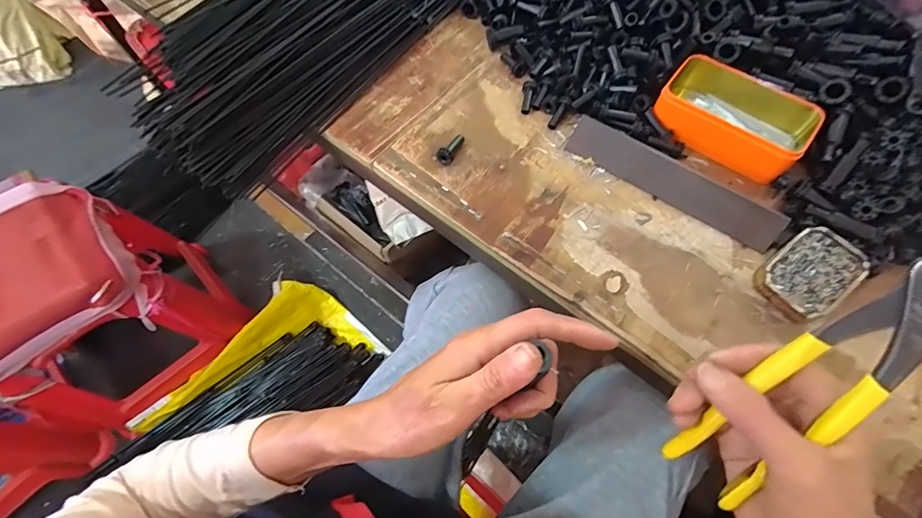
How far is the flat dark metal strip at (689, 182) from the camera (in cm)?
44.1
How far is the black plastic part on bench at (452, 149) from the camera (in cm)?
47.4
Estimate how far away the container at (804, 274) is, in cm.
39.7
